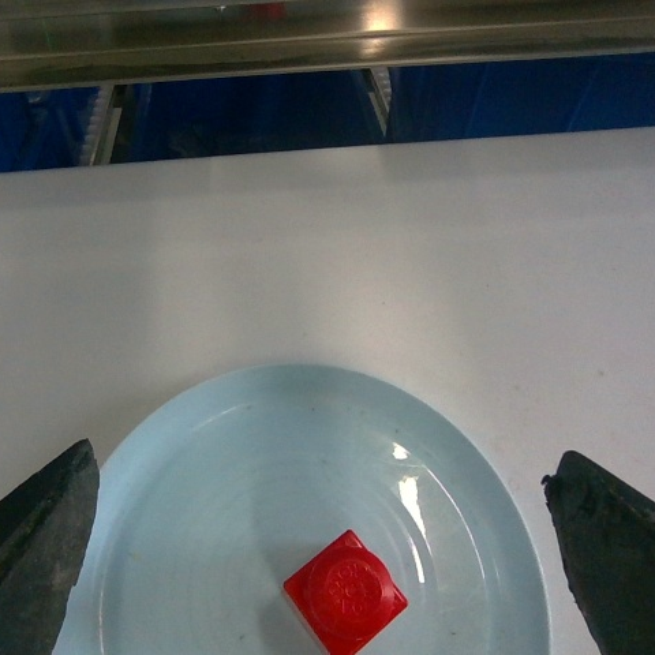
If the blue plate @ [184, 547] were shoved to the right across the picture, would it head toward the edge or the middle? Return JSON. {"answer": "the middle"}
Suppose you stand behind the camera facing the same way. Which shoulder, right or left, is the blue plate @ [184, 547] closer to? Return JSON. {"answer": "left"}
